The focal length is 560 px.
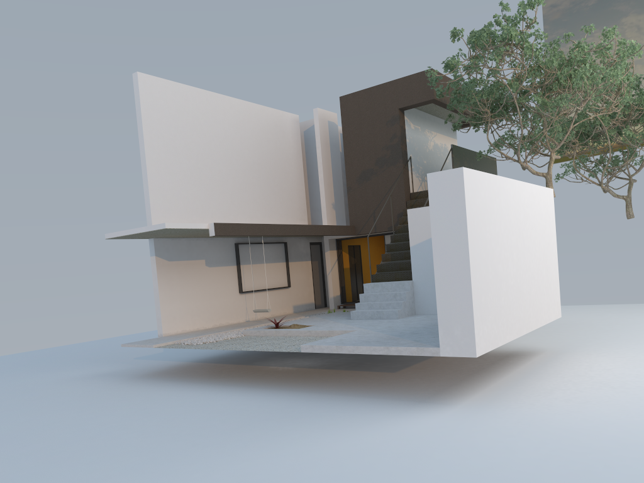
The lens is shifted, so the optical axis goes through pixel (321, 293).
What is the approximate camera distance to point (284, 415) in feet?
24.3

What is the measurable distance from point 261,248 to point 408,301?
498cm

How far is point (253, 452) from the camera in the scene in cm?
596

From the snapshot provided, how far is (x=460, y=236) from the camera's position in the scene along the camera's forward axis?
6897 millimetres

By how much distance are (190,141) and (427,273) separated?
21.0ft

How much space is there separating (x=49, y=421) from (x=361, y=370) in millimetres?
5139

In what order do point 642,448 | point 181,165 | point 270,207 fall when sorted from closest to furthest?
1. point 642,448
2. point 181,165
3. point 270,207

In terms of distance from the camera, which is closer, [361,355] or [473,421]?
[473,421]

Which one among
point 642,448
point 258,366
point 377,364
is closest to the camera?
point 642,448

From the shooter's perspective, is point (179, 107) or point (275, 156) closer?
point (179, 107)

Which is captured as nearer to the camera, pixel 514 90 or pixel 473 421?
pixel 473 421

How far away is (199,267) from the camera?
521 inches

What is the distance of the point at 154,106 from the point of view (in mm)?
12369

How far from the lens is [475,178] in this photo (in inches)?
280

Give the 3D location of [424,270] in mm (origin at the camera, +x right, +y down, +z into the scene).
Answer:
(2156, -487, 11644)

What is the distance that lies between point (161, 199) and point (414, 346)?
7.48 m

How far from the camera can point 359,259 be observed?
17365 millimetres

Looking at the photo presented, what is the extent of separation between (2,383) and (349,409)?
8.71 metres

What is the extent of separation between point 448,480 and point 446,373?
14.8 ft

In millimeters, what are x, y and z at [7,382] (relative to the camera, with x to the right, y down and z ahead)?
(-6851, 1935, 12109)

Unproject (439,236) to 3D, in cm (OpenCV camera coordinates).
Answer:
(149, -74, 707)

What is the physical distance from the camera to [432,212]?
710cm

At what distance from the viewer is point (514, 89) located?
10805 millimetres
